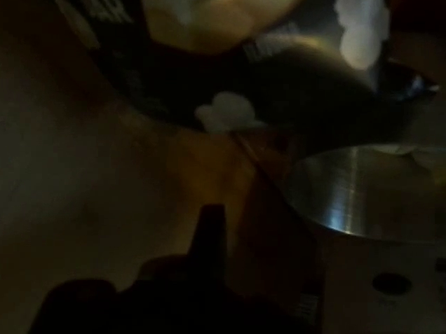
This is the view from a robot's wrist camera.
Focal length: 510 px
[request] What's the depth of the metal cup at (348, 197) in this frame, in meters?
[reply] 0.218 m
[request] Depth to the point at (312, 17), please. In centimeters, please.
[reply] 11.2 cm
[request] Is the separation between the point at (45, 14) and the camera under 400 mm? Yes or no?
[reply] yes
